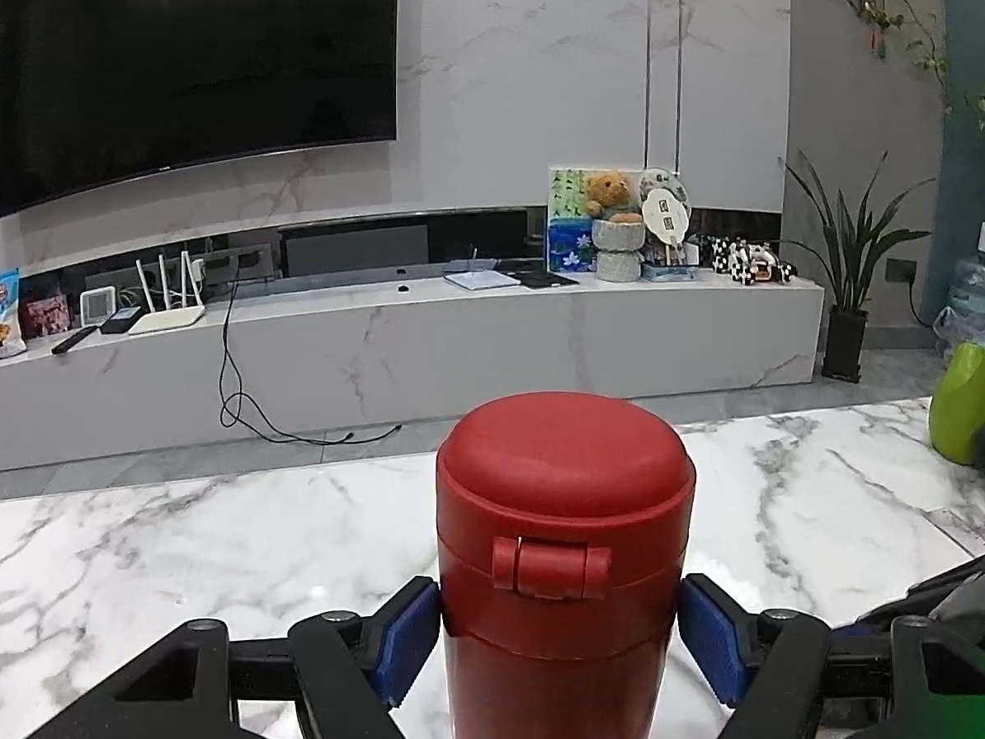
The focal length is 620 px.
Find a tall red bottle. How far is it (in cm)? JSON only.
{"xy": [562, 494], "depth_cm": 11.3}
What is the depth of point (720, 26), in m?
1.472
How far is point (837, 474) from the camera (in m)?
0.479
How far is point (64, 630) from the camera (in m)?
0.280
